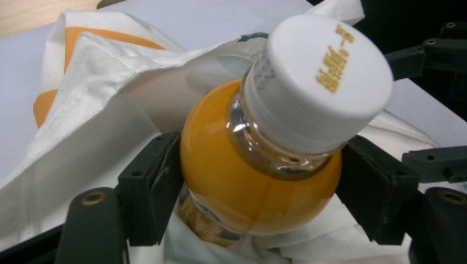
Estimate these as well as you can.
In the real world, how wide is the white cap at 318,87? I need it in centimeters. The white cap at 318,87 has a width of 2.1 centimeters.
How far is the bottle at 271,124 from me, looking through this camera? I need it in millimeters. Along the camera's viewing axis, the bottle at 271,124 is 44 millimeters out.
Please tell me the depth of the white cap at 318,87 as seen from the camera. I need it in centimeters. The white cap at 318,87 is at a depth of 3.7 centimeters.
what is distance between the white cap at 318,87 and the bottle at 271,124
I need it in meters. Taking depth into account, the white cap at 318,87 and the bottle at 271,124 are 0.011 meters apart.
